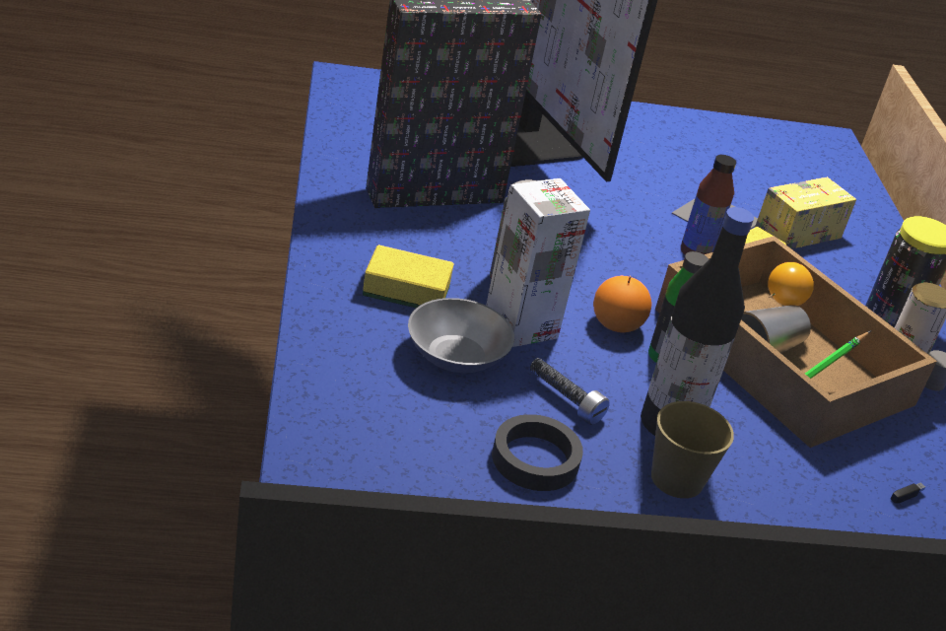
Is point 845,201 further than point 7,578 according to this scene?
No

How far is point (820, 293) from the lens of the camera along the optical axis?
1747mm

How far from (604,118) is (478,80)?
0.658 ft

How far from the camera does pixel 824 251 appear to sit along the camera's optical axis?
1.94m

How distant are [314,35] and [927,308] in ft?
9.97

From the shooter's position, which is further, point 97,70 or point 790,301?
point 97,70

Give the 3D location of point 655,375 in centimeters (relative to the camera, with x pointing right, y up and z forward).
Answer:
(21.6, -7.0, 151.0)

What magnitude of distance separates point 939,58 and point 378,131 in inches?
151.49

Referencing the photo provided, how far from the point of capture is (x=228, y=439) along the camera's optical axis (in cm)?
268.6

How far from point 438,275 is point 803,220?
0.60m

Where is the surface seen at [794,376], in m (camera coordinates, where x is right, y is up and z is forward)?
(0.392, -0.074, 1.557)

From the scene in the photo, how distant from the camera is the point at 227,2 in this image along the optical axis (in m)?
4.39

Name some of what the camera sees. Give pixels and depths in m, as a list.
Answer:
- bottle (702, 325): 1.428 m
- box (449, 101): 1.768 m

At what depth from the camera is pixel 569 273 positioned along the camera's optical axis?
1.59m

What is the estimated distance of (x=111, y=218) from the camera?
3.26m

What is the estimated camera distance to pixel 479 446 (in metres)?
1.47

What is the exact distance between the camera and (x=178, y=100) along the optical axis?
379.9cm

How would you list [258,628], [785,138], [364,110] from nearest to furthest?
[258,628], [364,110], [785,138]
